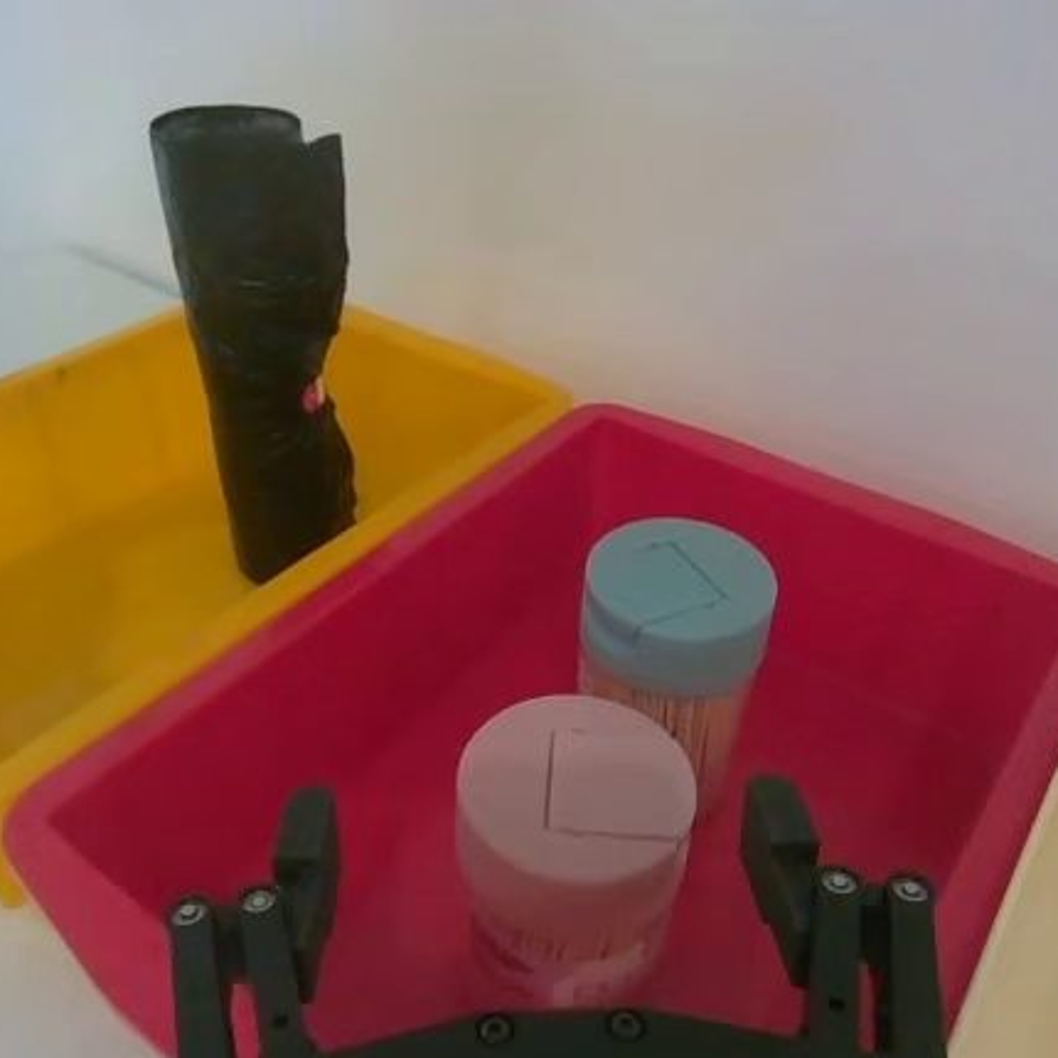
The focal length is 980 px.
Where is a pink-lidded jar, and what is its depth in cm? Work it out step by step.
Location: (574, 788)
Edges: (458, 852), (685, 852)
Span in the image = 685 - 458 = 227 px
True span ≈ 4.5 cm
Distance from the camera = focal length · true span / span in the image = 980 · 4.5 / 227 = 19.4 cm
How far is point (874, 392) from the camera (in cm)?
34.8
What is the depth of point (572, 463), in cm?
33.9
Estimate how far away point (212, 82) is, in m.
0.480
